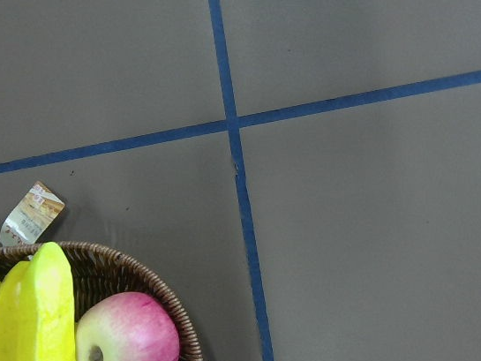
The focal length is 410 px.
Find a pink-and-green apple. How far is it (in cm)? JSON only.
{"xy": [126, 345], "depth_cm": 28.8}
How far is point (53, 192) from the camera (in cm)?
38.9
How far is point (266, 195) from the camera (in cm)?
36.0
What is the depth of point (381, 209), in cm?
34.6
